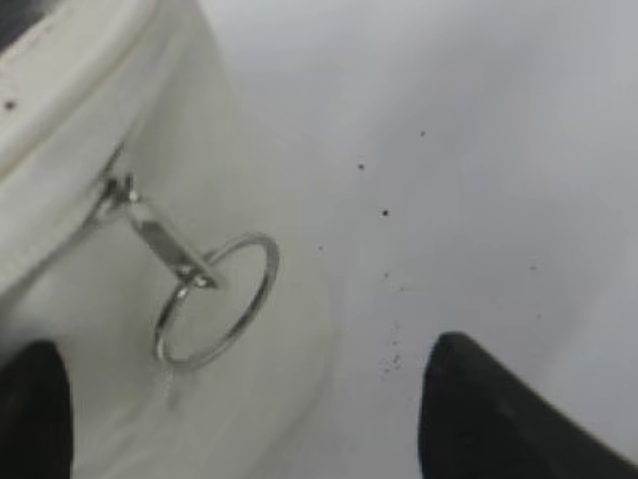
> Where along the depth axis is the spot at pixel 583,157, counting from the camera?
17.5 cm.
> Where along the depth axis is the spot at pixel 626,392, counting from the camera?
15.2 cm.
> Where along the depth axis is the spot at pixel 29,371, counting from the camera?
10.3 cm.
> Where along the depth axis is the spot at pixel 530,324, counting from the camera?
16.3 cm.
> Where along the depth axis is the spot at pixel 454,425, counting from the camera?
10.6 cm.
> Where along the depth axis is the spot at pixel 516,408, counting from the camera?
9.6 cm.
